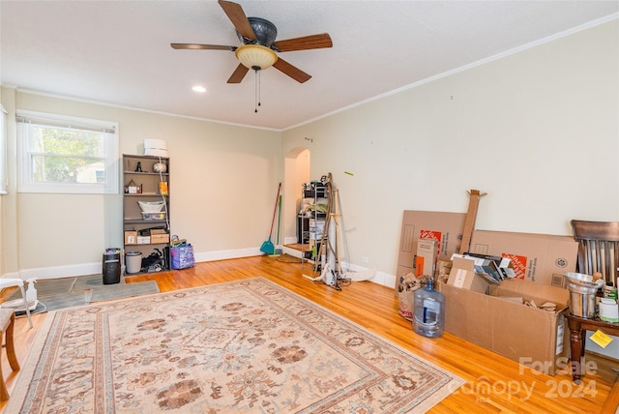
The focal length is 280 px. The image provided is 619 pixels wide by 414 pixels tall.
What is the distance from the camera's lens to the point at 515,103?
277 cm

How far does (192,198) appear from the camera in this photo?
5.34 meters

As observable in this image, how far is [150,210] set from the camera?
4.78 metres

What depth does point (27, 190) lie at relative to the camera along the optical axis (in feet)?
13.3

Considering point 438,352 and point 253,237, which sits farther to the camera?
point 253,237

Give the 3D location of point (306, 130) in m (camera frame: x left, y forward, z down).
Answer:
(0.07, 5.58, -1.53)

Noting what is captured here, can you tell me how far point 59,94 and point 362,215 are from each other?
4.89 metres

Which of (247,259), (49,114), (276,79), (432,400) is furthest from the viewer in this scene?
(247,259)

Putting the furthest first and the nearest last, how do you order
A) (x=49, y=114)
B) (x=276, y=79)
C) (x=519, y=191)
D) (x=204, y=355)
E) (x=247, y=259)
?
(x=247, y=259) → (x=49, y=114) → (x=276, y=79) → (x=519, y=191) → (x=204, y=355)

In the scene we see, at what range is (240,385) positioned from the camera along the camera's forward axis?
6.23 ft

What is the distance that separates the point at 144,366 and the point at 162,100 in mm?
3750

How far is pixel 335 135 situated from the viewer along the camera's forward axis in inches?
191

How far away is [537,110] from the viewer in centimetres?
262

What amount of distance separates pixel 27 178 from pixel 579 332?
651 cm

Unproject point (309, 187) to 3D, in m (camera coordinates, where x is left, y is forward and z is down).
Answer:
(-0.01, 5.19, -0.37)

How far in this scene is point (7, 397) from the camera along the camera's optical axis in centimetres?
173

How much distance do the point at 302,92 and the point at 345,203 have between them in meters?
1.85

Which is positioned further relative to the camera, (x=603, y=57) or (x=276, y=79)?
(x=276, y=79)

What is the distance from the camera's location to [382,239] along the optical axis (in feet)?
13.3

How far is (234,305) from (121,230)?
111 inches

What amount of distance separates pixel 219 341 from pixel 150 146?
361 centimetres

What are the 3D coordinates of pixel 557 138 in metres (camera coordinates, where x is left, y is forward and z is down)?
(-2.22, 2.51, -0.61)
